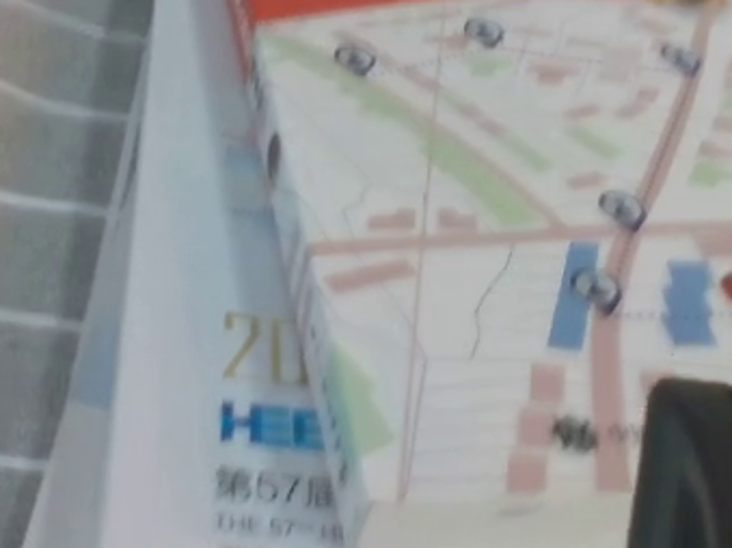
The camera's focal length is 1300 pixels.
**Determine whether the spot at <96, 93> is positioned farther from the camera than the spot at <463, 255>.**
Yes.

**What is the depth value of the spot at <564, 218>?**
0.291 m.

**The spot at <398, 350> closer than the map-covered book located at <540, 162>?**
Yes.

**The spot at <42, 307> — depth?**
0.288 m.

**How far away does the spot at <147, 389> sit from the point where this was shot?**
0.256 m.

